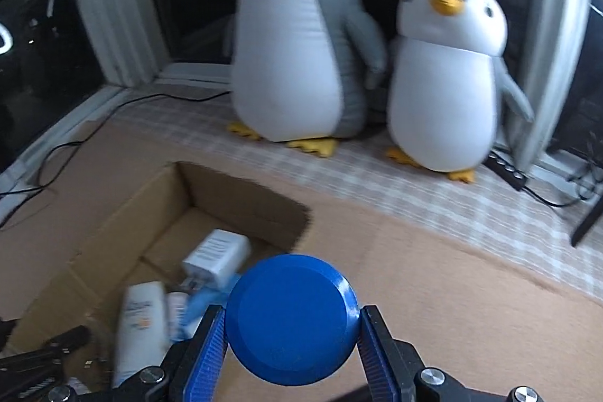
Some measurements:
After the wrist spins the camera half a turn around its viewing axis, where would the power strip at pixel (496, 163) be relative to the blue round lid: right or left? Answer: Left
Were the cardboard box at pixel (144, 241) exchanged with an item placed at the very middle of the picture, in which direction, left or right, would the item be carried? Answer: Left
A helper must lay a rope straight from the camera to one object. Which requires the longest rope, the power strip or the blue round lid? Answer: The power strip
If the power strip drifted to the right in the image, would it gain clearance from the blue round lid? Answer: Yes
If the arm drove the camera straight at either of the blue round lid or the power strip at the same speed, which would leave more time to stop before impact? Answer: The power strip
